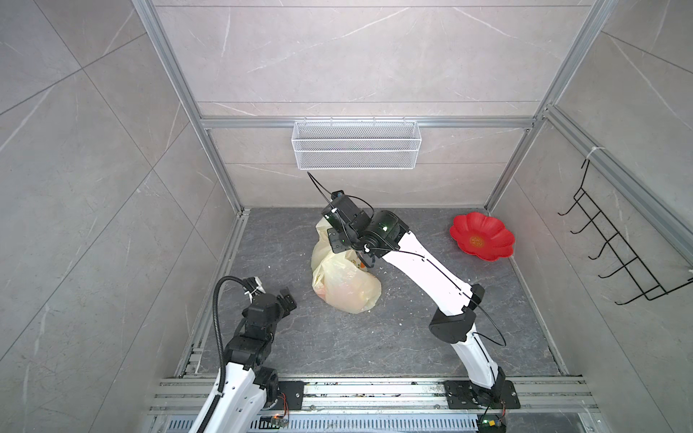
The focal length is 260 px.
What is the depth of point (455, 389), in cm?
75.9
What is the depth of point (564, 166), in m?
0.85
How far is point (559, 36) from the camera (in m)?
0.76
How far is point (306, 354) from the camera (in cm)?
82.6
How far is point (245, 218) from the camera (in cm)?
122.2
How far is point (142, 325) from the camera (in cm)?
71.4
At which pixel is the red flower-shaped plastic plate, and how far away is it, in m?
(484, 237), 1.123 m
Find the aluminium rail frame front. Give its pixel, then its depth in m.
(554, 405), 0.743 m
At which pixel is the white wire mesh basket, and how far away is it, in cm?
(396, 148), 89.8 cm
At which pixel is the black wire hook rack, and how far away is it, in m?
(631, 269), 0.652 m
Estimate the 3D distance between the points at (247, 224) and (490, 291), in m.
1.03
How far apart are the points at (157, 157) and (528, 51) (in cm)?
113.0
